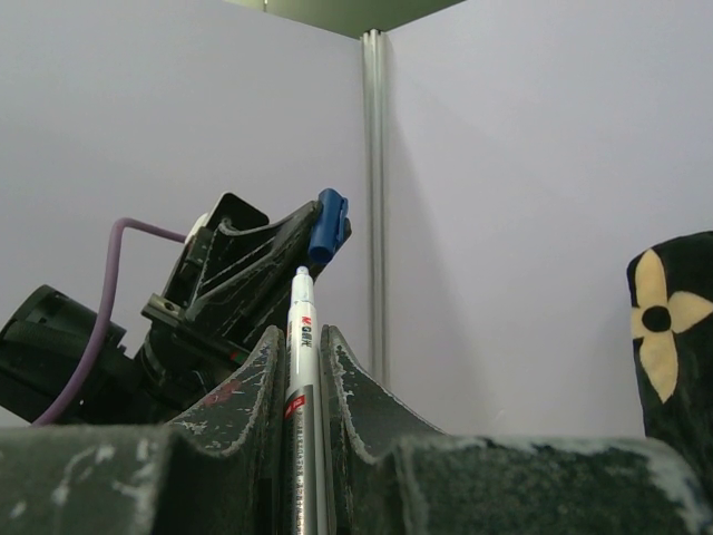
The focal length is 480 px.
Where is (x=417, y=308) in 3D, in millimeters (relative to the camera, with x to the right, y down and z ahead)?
(114, 78, 929)

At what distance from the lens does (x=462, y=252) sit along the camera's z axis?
2.800ft

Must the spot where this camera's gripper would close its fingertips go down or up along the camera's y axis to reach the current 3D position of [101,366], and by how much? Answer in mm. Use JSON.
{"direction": "down", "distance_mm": 37}

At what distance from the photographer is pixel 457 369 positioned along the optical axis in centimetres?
87.4

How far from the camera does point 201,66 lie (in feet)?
2.382

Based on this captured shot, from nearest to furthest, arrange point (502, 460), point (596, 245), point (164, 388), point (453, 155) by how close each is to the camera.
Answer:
point (502, 460) → point (164, 388) → point (596, 245) → point (453, 155)

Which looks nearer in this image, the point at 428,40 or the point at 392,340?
the point at 428,40

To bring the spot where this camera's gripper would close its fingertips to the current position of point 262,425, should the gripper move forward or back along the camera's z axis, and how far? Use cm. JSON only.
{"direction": "back", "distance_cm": 7.4}

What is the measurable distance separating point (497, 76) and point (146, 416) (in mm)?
732

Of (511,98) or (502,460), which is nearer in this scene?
(502,460)

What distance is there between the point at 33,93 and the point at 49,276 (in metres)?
0.235

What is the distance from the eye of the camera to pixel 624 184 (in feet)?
2.203

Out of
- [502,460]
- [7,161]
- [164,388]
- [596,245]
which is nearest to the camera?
[502,460]

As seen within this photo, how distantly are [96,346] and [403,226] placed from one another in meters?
0.726

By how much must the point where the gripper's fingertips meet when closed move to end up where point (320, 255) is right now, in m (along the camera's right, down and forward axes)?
(0.000, -0.027, 0.059)

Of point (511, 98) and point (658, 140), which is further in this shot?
point (511, 98)

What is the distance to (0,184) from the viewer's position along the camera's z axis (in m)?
0.556

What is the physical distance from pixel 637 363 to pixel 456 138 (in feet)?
1.515

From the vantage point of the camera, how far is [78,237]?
61.6 cm

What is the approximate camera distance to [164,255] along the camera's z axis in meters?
0.697

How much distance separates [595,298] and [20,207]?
2.560 ft

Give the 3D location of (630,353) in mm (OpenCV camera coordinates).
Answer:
(370, 117, 678)

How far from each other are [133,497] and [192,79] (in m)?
0.787

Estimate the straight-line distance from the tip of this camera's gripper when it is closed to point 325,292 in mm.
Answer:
759

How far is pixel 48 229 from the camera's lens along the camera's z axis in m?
0.592

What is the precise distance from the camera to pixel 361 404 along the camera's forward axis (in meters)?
0.087

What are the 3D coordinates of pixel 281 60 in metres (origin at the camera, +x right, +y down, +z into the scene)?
(-0.131, -0.357, 0.823)
